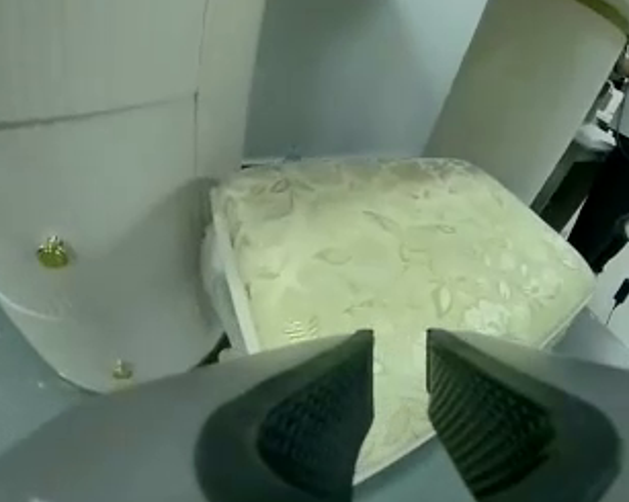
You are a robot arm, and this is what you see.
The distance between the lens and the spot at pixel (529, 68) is 37.6 cm.
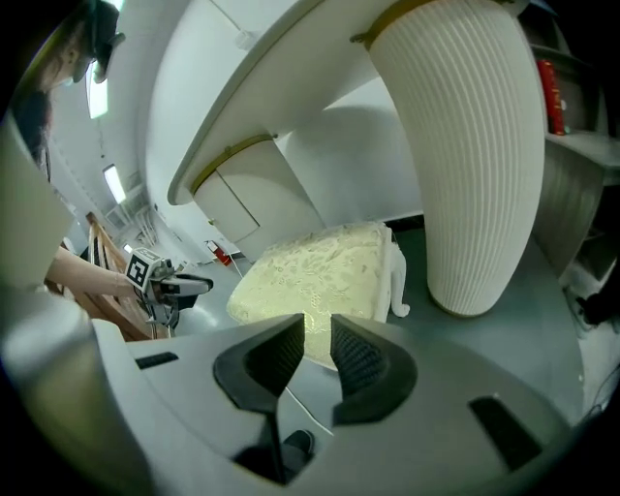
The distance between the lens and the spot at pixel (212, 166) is 33.0 cm.
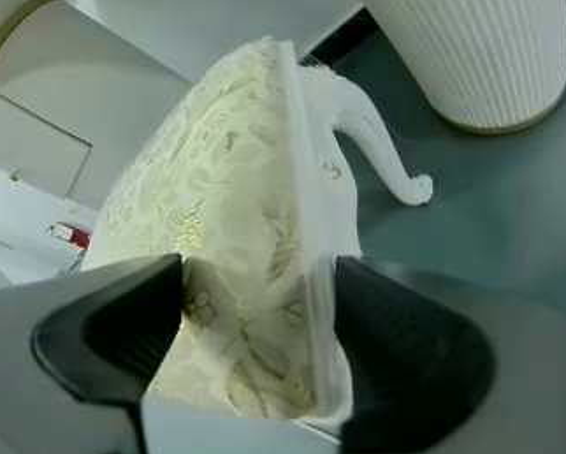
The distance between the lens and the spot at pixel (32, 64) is 24.2 cm.
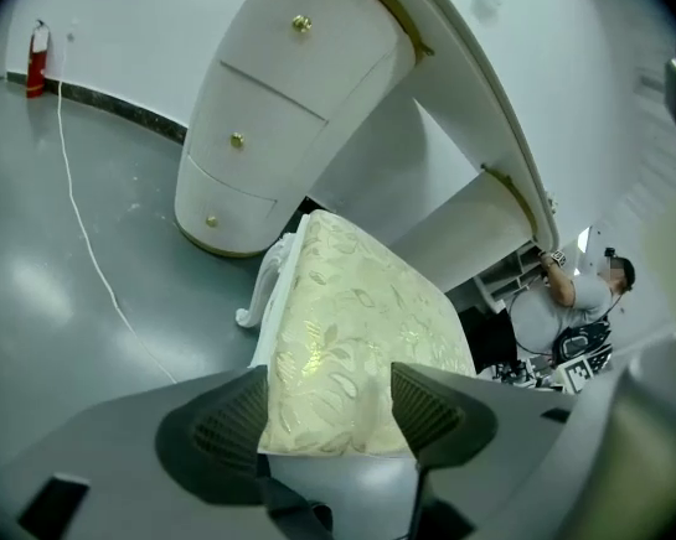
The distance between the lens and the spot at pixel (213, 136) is 27.2 cm.
